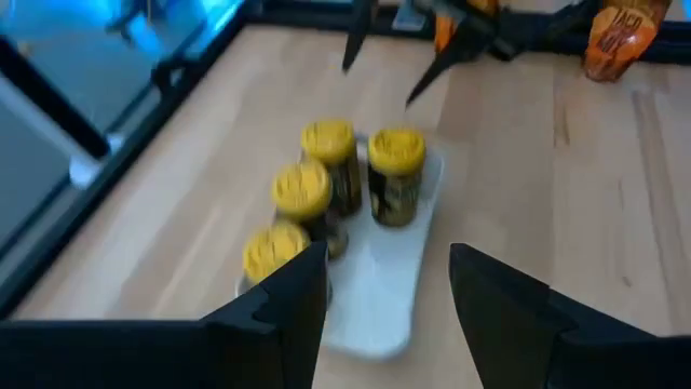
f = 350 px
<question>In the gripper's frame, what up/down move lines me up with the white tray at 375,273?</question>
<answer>5.3 inches down</answer>
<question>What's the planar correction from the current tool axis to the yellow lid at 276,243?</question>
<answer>2.5 inches left, then 2.5 inches down</answer>
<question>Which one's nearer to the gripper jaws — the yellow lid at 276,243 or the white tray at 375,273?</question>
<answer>the yellow lid</answer>
